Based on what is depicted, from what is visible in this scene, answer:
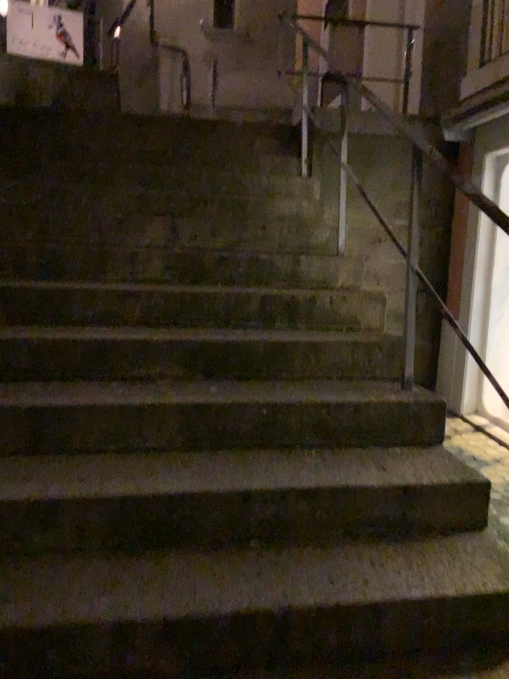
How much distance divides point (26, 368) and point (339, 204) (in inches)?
70.6

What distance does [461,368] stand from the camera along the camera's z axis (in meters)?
3.99

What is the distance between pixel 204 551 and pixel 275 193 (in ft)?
8.68

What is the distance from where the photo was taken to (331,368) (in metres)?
2.34

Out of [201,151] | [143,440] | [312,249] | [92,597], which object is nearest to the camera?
[92,597]

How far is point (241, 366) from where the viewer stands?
226cm

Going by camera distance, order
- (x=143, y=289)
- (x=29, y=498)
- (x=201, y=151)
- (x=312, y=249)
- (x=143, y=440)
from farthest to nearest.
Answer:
(x=201, y=151)
(x=312, y=249)
(x=143, y=289)
(x=143, y=440)
(x=29, y=498)

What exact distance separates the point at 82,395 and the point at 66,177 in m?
2.07

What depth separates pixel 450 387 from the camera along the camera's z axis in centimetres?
396

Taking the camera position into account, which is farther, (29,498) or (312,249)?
(312,249)

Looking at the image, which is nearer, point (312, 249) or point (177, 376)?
point (177, 376)

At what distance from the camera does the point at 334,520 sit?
1675mm

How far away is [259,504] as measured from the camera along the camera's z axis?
1.65 m

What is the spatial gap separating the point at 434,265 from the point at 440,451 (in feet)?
7.72

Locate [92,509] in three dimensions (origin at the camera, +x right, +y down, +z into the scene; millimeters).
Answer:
(-450, 496, 1573)

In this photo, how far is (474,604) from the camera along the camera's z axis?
4.71ft

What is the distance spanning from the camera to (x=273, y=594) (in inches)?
56.8

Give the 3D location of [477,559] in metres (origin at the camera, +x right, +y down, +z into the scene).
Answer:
(0.65, 0.66, 1.63)

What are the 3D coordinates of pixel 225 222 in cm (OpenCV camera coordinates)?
(-16, -64, 330)

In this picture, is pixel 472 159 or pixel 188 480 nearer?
pixel 188 480

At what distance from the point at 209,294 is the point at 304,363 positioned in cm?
61

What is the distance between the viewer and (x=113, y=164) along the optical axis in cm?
384

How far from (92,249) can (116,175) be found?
1.05m
